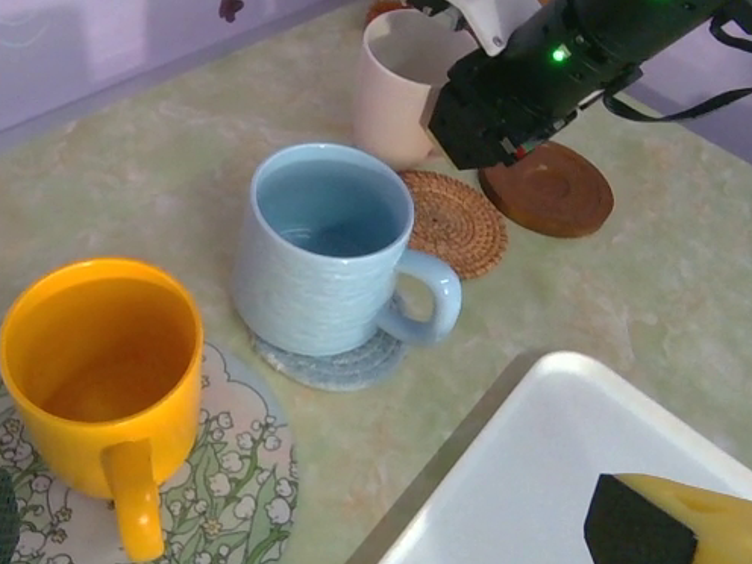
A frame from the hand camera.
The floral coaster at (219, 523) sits 22.7 centimeters from the gripper's fingertips.
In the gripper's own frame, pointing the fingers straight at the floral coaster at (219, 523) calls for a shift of 4.1 centimeters left and 18.0 centimeters down.
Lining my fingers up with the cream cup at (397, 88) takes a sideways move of 6.2 centimeters right.
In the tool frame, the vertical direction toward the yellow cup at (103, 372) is down.
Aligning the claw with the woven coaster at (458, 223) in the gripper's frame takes 11.8 centimeters right and 11.1 centimeters down.
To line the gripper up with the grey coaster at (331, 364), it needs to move 1.8 centimeters right.
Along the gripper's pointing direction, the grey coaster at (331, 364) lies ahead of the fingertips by 22.0 centimeters.
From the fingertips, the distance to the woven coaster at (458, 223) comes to 38.3 centimeters.
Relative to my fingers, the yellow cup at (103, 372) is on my left.
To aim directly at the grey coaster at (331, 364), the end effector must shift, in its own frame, down.
